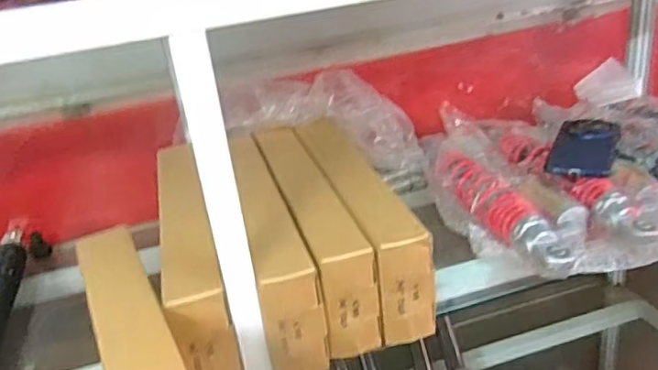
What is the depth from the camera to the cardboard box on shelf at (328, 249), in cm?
68.7
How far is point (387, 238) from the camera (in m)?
0.67
